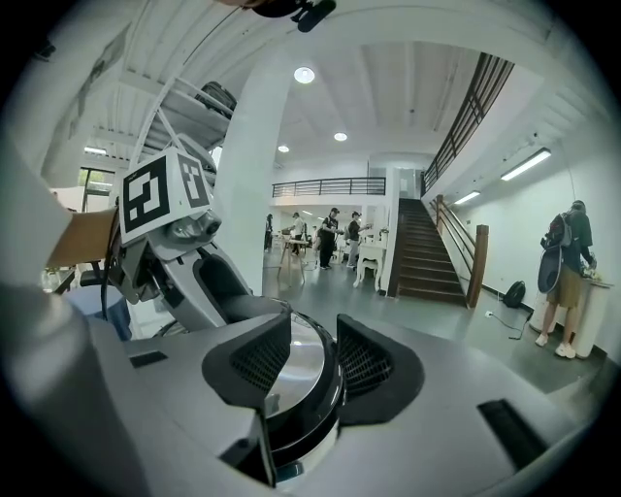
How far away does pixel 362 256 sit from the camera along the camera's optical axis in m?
2.57

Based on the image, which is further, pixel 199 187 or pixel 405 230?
pixel 405 230

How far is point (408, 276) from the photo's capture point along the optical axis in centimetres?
233.8

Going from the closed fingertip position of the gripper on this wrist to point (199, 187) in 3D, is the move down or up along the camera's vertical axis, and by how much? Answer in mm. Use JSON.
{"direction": "up", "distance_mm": 112}

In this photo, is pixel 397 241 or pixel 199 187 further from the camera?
pixel 397 241

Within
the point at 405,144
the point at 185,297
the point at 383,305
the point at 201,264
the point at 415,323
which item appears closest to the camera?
the point at 185,297

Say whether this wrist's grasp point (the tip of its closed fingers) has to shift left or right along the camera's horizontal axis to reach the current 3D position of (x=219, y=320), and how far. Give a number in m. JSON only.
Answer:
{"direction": "left", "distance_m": 0.072}

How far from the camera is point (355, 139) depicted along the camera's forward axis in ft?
18.43

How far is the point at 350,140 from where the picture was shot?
5.72 m

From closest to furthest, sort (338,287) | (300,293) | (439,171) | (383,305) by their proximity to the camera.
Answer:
(383,305), (300,293), (338,287), (439,171)

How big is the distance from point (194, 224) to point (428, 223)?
505.0 cm

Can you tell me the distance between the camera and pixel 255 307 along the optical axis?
145 millimetres

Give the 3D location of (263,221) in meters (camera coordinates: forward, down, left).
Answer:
(0.850, -0.124, 0.295)

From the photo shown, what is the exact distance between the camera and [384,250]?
234.0 cm

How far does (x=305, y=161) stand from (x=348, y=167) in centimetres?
227.7

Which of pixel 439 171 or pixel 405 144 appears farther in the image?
pixel 405 144

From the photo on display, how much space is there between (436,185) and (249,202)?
16.207ft

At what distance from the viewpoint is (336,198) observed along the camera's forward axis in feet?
20.42

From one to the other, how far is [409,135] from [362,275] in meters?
6.28

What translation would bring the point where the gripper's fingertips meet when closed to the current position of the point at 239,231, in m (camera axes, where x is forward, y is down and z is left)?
(0.617, -0.111, 0.379)

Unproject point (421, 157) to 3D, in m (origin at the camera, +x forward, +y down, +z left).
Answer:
(4.919, -3.635, -4.674)

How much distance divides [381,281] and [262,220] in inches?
84.24

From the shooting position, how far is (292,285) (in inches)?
94.19

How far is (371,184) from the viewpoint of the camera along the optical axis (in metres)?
5.94

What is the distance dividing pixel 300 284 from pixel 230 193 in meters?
2.07

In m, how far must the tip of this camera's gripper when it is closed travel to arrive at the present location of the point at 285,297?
2.00

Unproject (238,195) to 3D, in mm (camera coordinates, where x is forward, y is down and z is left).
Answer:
(692, -242, 384)
